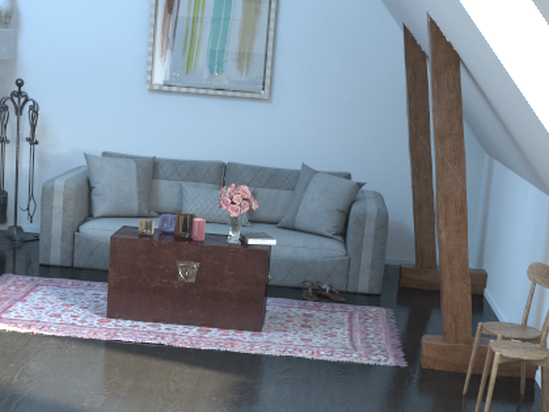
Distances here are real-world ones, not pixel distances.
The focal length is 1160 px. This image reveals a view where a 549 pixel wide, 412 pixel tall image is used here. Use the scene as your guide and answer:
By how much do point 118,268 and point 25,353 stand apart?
100 cm

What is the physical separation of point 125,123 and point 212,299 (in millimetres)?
2956

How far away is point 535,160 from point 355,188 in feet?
8.56

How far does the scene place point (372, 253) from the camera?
805 cm

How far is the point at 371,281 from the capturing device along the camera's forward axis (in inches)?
318

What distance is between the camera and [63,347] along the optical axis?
240 inches

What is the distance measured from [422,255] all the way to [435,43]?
2670 millimetres

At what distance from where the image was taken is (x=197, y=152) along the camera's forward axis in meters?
9.32

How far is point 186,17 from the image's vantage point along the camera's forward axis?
916cm

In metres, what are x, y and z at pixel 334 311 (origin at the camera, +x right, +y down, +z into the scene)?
(0.39, 0.68, 7.45)

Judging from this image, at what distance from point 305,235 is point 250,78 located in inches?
61.1

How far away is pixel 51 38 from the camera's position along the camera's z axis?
9263 mm

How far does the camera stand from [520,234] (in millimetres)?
7210

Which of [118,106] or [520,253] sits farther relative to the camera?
[118,106]

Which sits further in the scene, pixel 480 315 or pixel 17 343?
pixel 480 315

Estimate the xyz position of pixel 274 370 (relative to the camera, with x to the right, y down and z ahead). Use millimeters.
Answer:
(0, 852, 5975)

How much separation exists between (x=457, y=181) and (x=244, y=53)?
3439 millimetres

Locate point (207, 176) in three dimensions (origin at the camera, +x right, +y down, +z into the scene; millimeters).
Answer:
(-497, -214, 8686)

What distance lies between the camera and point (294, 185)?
8.65 metres

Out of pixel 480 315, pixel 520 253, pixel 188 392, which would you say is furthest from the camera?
pixel 480 315

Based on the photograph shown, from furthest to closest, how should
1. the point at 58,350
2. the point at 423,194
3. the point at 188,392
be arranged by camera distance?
the point at 423,194
the point at 58,350
the point at 188,392

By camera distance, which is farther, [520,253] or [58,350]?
[520,253]

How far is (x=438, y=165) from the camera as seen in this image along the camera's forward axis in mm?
6121
